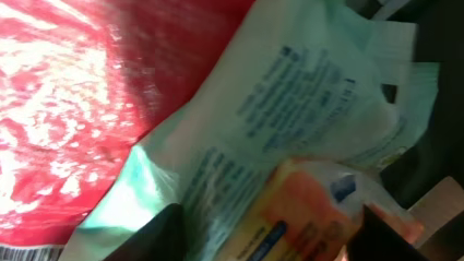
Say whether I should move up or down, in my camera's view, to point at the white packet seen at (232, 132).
Up

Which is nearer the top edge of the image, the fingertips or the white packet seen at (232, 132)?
The white packet seen at (232, 132)

